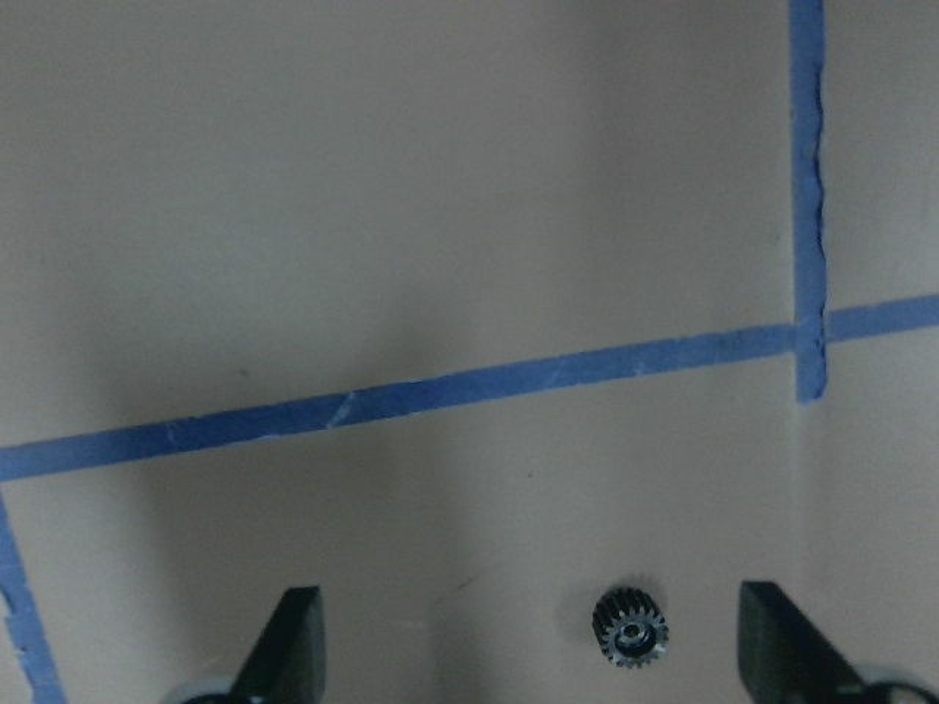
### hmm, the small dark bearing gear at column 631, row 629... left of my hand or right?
Right

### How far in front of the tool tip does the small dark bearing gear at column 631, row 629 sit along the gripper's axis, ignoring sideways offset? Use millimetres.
53mm

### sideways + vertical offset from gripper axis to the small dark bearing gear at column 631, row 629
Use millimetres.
37mm to the right, 36mm down

